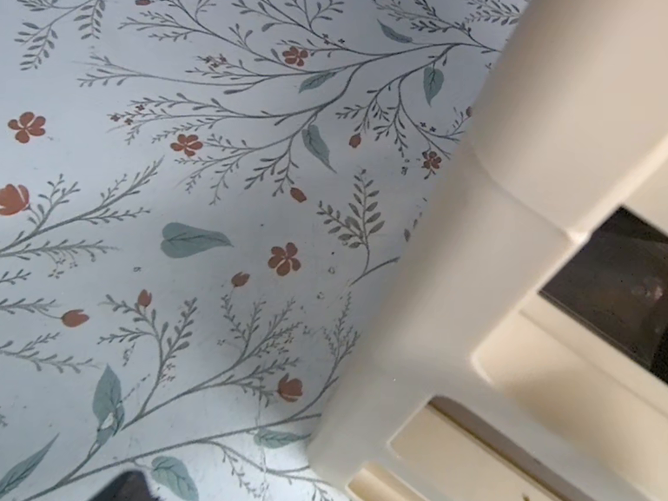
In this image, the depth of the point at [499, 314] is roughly 0.109 m.
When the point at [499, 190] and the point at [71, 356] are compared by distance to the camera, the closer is the point at [499, 190].
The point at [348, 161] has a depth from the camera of 0.339 m.
